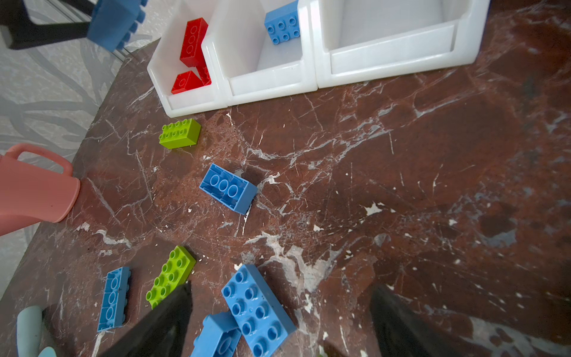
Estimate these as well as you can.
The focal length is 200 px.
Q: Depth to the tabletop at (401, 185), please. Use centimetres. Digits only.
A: 16.5
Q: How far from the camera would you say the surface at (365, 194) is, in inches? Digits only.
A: 6.9
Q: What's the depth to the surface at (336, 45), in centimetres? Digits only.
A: 21.9
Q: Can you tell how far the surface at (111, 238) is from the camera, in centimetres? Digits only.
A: 32.1
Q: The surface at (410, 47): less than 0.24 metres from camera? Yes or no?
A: Yes
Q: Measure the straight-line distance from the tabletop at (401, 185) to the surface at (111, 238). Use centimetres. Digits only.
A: 40.7
